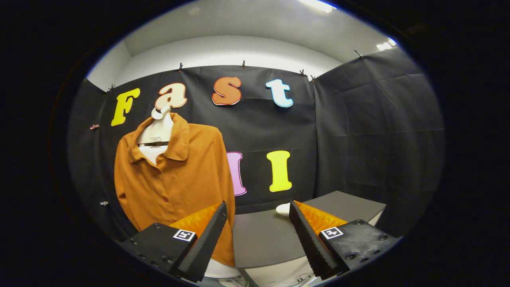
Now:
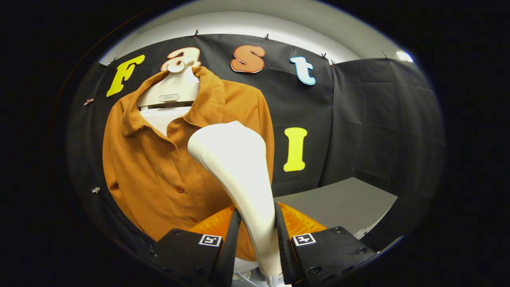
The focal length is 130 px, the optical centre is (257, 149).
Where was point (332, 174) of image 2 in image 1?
[324, 190]
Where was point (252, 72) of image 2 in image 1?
[231, 104]
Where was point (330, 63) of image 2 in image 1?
[310, 78]
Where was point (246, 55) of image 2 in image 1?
[224, 87]
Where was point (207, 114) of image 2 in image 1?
[177, 151]
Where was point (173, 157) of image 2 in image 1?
[160, 178]
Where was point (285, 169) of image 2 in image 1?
[271, 189]
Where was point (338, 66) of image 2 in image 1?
[318, 80]
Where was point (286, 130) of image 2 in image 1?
[268, 155]
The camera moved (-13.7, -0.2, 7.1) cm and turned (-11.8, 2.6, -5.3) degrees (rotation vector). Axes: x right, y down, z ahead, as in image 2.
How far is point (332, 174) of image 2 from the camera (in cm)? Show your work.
In image 1: (324, 190)
Lens distortion: too large to triangulate
Depth by eye ≈ 93.0 cm
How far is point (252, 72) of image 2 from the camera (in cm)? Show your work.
In image 1: (231, 104)
Lens distortion: too large to triangulate
Depth by eye ≈ 62.9 cm
